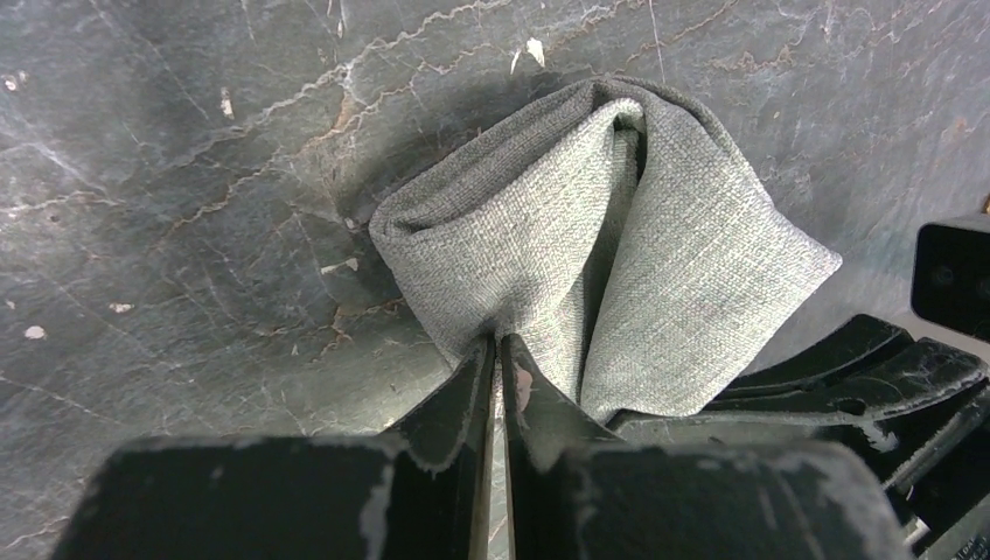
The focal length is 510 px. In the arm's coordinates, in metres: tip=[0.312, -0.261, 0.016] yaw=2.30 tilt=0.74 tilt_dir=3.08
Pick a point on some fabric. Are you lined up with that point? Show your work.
Fabric: at (592, 236)
Where the gripper would land if lowered vertically: (481, 333)
Offset right in the image ≈ 0.021 m
Offset up in the image ≈ 0.034 m
Image right, in the arm's axes = (cos(yaw), sin(yaw)) = (cos(2.30), sin(2.30)) = (-0.666, 0.746)
Image up, in the arm's axes = (-sin(yaw), cos(yaw)) = (-0.746, -0.666)
Move = offset right × image right + offset up × image up = 0.021 × (-0.666, 0.746) + 0.034 × (-0.746, -0.666) = (-0.039, -0.007) m
Goal = tip + move = (0.312, -0.261) + (-0.039, -0.007) = (0.273, -0.268) m
Distance to move = √((-0.039)² + (-0.007)²) = 0.040 m
Lined up (within 0.02 m)? 0.040 ≥ 0.02, so no
